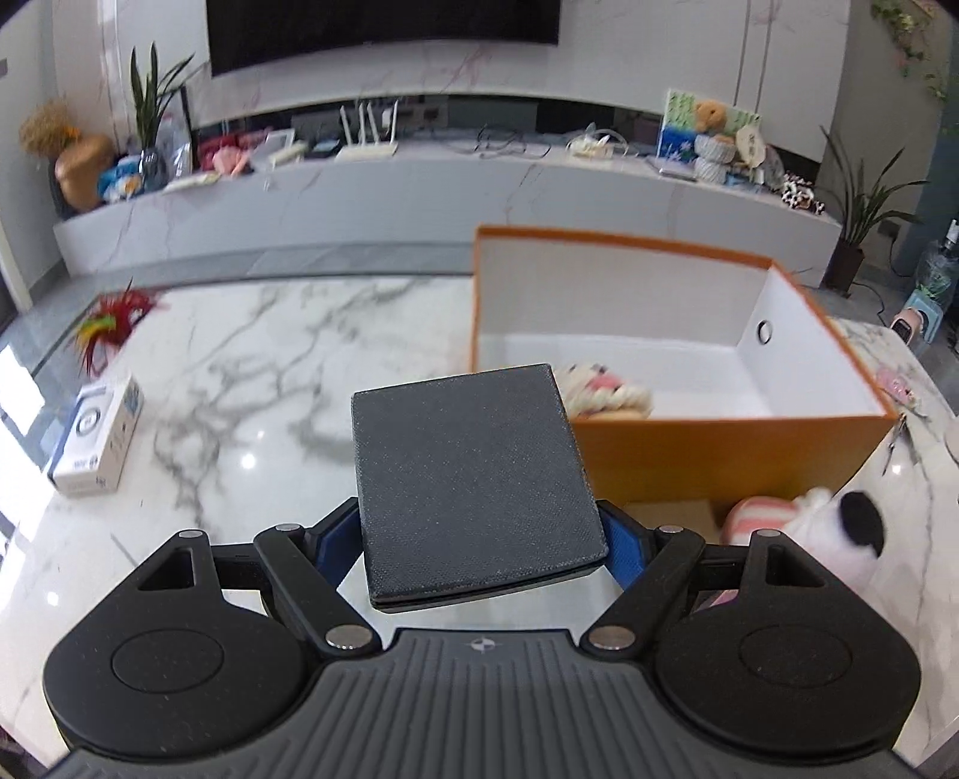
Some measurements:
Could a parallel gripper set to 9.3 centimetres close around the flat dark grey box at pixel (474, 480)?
yes
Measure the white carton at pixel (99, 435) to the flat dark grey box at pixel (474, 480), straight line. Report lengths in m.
roughly 0.368 metres
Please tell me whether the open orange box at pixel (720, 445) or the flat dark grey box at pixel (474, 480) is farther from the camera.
The open orange box is further away.
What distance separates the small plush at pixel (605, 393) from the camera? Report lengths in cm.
26.0 centimetres or so.
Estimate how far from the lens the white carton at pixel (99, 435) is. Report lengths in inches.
About 11.1 inches from the camera.
